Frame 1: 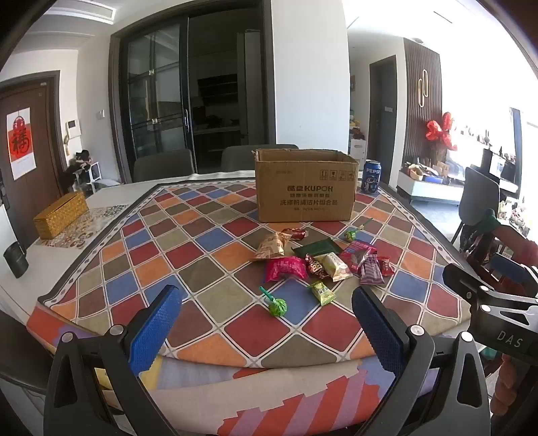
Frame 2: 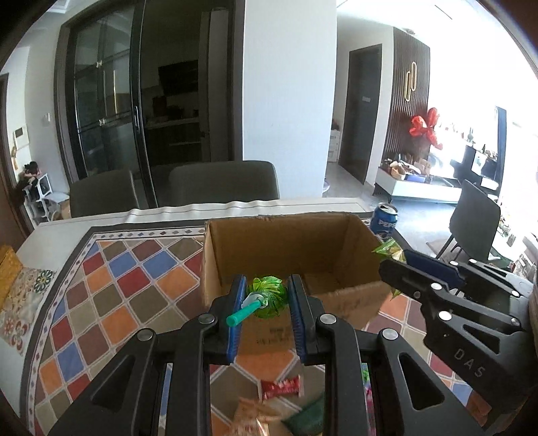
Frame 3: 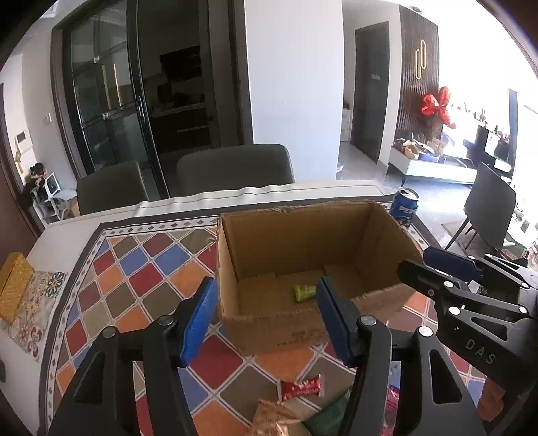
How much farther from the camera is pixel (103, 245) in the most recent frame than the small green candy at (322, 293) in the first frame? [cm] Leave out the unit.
16.1
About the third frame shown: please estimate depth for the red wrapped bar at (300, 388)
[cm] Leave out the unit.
20.4
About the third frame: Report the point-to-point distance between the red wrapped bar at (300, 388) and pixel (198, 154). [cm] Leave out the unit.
64.1
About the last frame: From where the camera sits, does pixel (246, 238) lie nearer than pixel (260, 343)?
no
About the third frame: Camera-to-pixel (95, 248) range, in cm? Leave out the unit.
43.8
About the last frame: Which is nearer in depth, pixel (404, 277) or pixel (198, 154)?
pixel (404, 277)
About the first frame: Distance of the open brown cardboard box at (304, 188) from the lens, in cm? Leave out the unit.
43.7
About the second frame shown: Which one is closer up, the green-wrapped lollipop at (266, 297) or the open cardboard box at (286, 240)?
green-wrapped lollipop
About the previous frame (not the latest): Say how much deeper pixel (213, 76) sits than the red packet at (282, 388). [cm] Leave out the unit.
89.5
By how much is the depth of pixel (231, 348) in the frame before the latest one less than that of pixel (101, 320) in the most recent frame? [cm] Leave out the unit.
21.2
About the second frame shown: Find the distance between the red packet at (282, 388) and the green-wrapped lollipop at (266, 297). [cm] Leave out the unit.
19.7
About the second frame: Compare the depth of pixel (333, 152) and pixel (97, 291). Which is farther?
pixel (333, 152)
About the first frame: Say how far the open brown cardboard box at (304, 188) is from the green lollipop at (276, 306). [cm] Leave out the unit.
26.9
